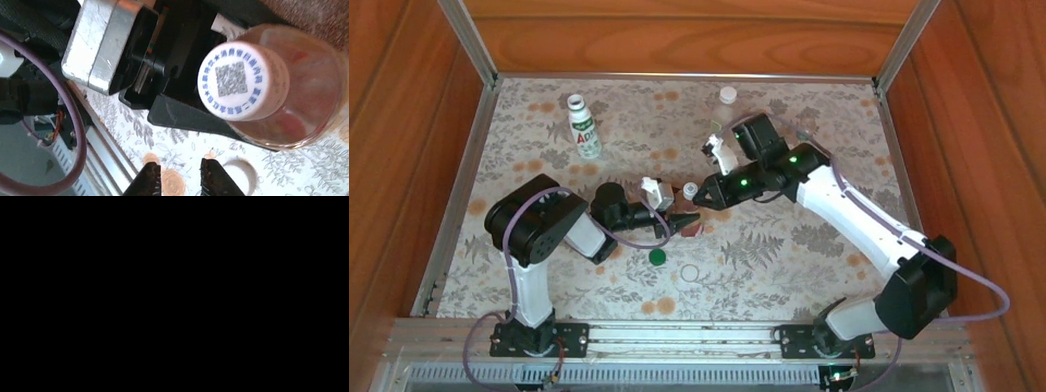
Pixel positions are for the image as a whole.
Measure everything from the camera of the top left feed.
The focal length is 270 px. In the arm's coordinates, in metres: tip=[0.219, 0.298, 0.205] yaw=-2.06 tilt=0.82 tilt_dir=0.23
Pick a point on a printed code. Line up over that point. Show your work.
Printed code: pixel (243, 80)
Where the gripper would land: (298, 134)
Offset right in the image ≈ 0.022 m, after correcting for the viewing angle (in raw pixels, the point is left of the landing spot)
Offset up in the image ≈ 0.032 m
Image right, in the arm's axes = (cos(yaw), sin(yaw)) = (cos(-2.06), sin(-2.06)) = (-0.470, -0.883)
Image up, in the arm's axes = (-sin(yaw), cos(yaw)) = (0.883, -0.470)
Move = offset right × image right + offset up × image up = 0.022 × (-0.470, -0.883) + 0.032 × (0.883, -0.470) = (0.018, -0.034) m
New position = tip + move = (0.219, 0.298) + (0.018, -0.034) = (0.237, 0.264) m
Distance to move = √(0.018² + (-0.034)²) = 0.038 m
Lined up before the move (within 0.02 m)? 0.038 ≥ 0.02, so no
